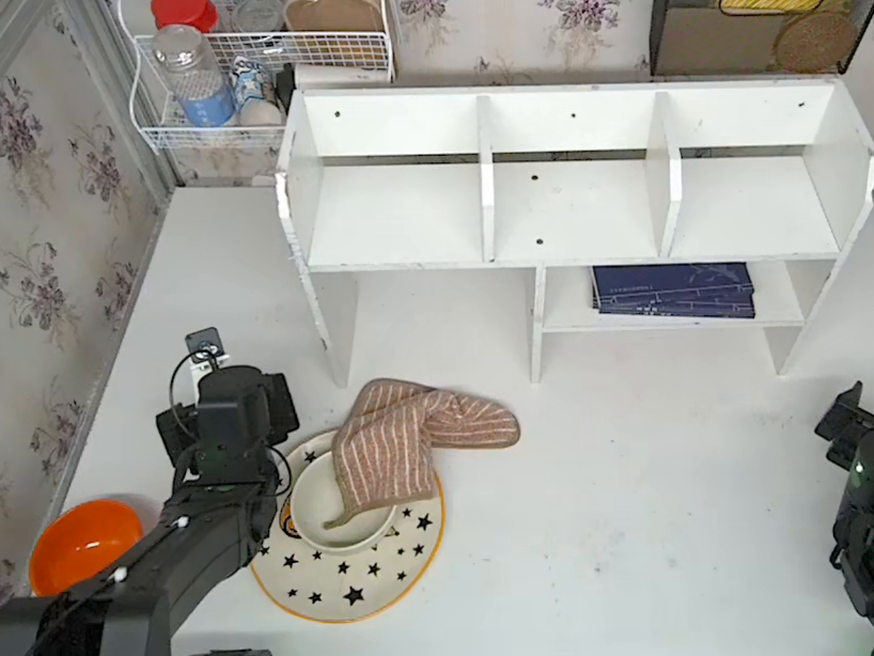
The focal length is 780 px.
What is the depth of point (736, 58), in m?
1.01
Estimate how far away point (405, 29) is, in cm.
107.1
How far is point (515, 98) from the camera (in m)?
0.82
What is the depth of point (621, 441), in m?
0.95
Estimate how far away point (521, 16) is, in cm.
107.6
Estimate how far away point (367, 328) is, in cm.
106.0
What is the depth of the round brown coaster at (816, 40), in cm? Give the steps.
True size: about 10.3 cm
Edges: (775, 40), (856, 40)
Apparent size = 856 - 775 = 81 px
Distance = focal length * true size / apparent size = 780 * 10.3 / 81 = 99.2 cm
